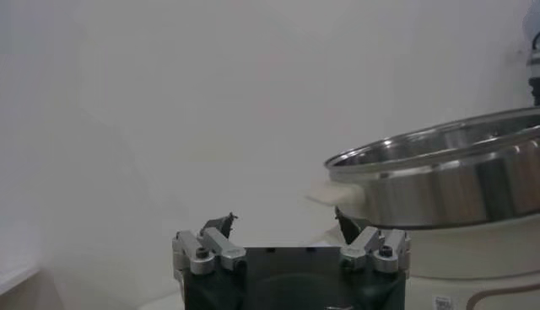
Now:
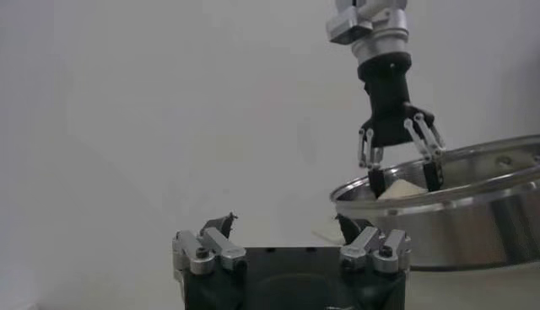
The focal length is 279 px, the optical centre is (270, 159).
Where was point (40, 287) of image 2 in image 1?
[41, 249]
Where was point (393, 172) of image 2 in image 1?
[387, 144]
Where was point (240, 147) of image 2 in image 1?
[237, 118]
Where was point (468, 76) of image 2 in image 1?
[467, 53]
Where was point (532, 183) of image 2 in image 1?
[516, 147]
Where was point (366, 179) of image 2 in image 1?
[361, 150]
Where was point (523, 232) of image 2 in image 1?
[503, 192]
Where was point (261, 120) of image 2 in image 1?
[258, 91]
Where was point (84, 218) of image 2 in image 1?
[83, 184]
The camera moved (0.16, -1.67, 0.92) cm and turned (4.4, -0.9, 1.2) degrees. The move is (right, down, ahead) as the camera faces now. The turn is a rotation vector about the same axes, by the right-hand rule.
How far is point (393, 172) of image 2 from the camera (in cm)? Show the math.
Match in image 1: (387, 144)
Lens distortion: small
With the camera's turn undone = (387, 144) rotated by (-4.4, 0.9, -1.2) degrees = (392, 163)
Disparity in y = 163 - 172 = -9 px, too small to triangulate
Depth ≈ 48.8 cm
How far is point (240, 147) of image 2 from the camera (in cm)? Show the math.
Match in image 1: (237, 118)
Lens distortion: small
With the camera's turn undone = (237, 118) rotated by (-4.4, 0.9, -1.2) degrees = (241, 140)
Disparity in y = 140 - 147 = -7 px, too small to triangulate
Depth ≈ 64.0 cm
